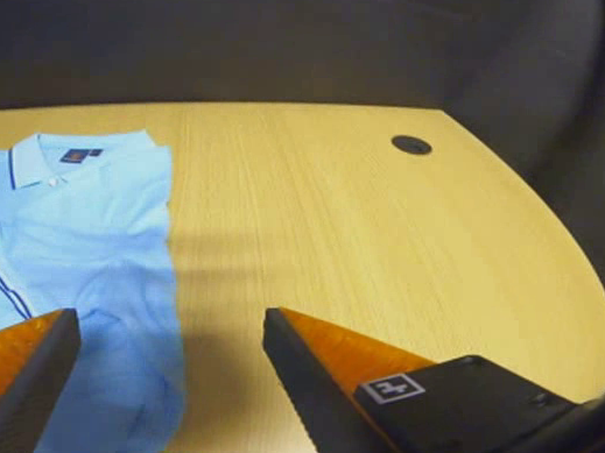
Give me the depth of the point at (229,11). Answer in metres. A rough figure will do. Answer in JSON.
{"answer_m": 0.35}
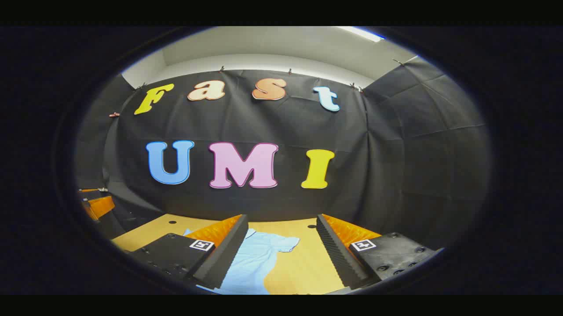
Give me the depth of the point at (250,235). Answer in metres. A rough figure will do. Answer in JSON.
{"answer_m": 0.48}
